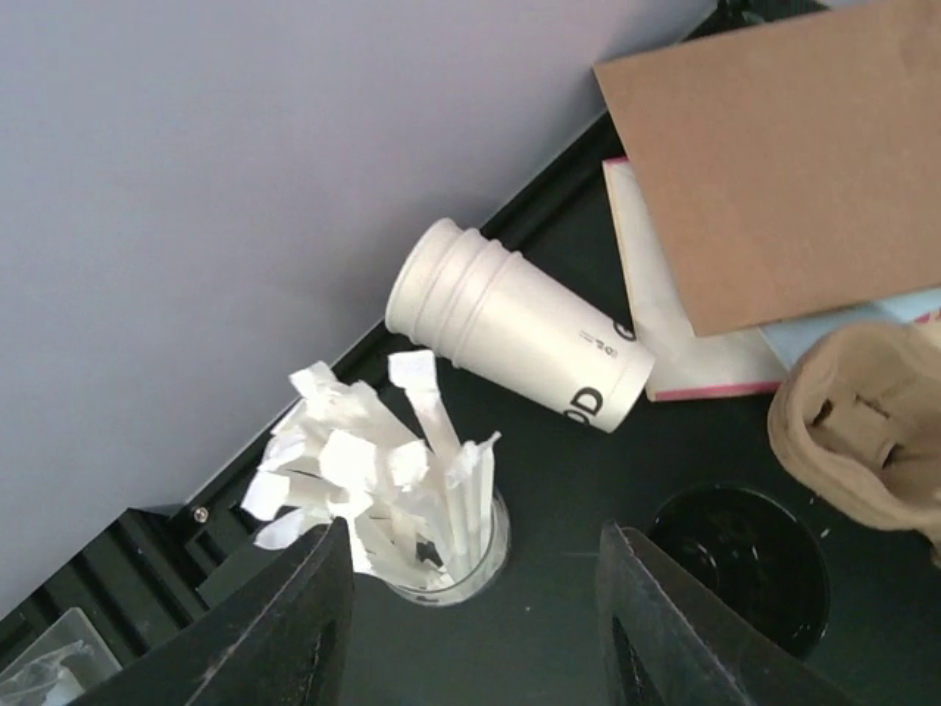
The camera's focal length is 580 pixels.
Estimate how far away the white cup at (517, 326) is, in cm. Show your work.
Physical size ≈ 16.0 cm
Opposite edges: (406, 264), (638, 394)
Size in the image = √((638 - 406)² + (394 - 264)²) = 266 px
Distance = focal length · physical size / size in the image = 580 · 16.0 / 266 = 34.9 cm
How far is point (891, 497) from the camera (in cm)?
30.4
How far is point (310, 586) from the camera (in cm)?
7.3
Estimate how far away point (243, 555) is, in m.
0.38
